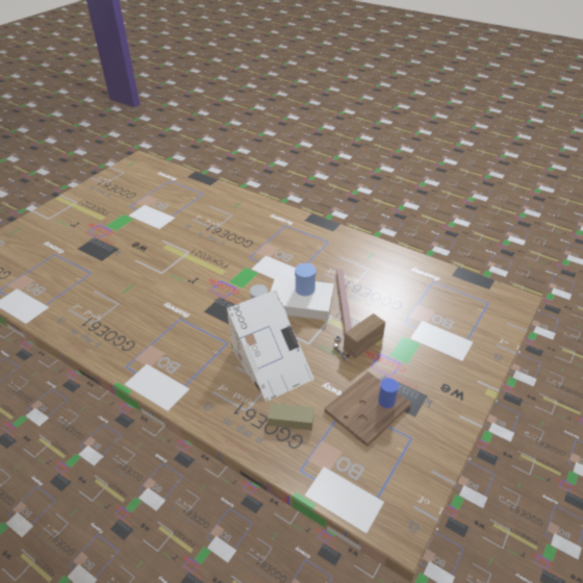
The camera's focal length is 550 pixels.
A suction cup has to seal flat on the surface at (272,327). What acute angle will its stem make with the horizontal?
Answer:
52°
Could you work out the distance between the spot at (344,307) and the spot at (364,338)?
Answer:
10 cm
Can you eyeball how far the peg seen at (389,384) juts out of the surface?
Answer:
4 cm
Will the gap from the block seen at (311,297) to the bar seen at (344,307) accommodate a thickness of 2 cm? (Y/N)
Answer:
N
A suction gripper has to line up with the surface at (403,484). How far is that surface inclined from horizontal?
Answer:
0°
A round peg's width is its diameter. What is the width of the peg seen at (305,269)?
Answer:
4 cm
